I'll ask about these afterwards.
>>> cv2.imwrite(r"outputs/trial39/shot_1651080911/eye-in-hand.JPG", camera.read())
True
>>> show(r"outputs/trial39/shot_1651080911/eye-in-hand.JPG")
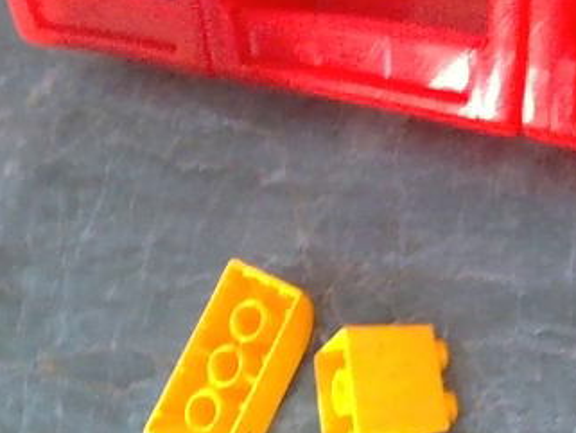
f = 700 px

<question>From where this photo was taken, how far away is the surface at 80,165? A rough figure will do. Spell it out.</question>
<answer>Thirty-three centimetres</answer>
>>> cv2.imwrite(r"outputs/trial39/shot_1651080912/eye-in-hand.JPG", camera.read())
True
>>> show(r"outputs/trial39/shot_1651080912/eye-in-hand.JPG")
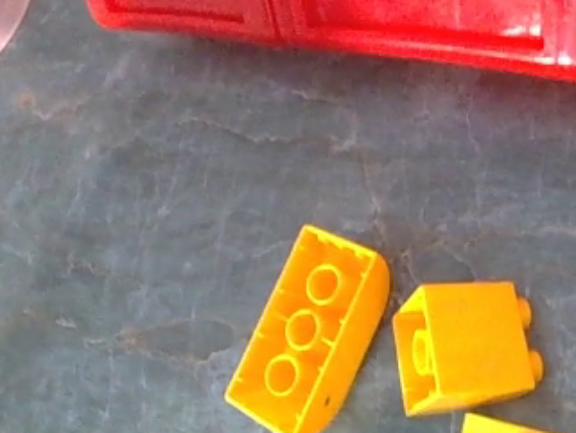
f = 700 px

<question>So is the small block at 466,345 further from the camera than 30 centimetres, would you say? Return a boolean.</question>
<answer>False</answer>
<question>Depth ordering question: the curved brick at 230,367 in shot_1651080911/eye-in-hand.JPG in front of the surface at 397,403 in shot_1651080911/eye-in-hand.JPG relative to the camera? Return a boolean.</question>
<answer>False</answer>
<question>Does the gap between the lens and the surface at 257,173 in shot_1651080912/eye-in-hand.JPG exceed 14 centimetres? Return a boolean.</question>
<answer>True</answer>
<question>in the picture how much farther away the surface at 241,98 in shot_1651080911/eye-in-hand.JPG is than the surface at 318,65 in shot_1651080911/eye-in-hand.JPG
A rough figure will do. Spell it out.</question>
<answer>Six centimetres</answer>
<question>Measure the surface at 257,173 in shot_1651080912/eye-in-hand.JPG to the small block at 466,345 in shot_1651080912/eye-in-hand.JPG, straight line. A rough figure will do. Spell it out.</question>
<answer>Thirteen centimetres</answer>
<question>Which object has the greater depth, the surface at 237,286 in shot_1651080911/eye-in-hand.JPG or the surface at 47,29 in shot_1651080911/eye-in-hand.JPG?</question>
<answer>The surface at 47,29 in shot_1651080911/eye-in-hand.JPG</answer>
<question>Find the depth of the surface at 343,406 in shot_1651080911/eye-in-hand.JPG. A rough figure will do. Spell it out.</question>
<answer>Twenty-one centimetres</answer>
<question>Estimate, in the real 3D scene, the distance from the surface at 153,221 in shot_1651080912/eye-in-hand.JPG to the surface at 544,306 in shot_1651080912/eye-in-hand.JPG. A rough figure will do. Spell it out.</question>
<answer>Eighteen centimetres</answer>
